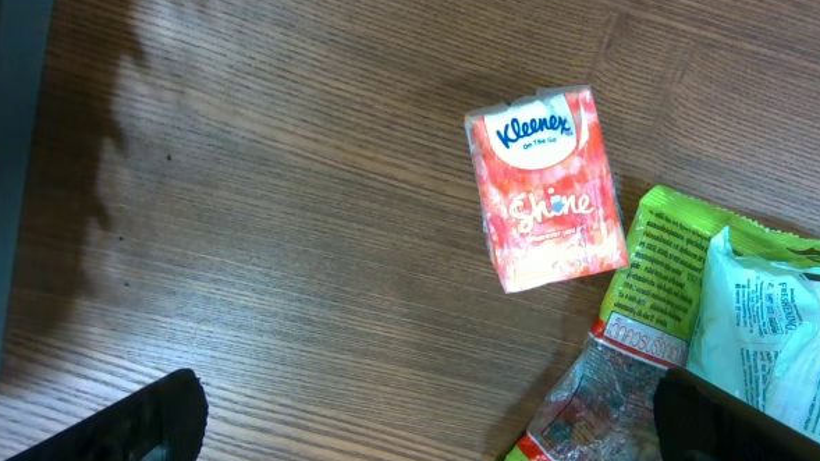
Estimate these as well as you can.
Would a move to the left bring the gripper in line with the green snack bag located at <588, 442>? nope
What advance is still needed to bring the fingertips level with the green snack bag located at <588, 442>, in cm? The green snack bag located at <588, 442> lies ahead of the gripper tips, along the gripper axis, by 7.9 cm.
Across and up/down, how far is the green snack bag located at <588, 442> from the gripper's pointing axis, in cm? The sideways and vertical offset from the gripper's axis to the green snack bag located at <588, 442> is 7.5 cm to the right and 11.2 cm down.
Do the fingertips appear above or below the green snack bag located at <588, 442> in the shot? In the shot, the fingertips are above the green snack bag located at <588, 442>.
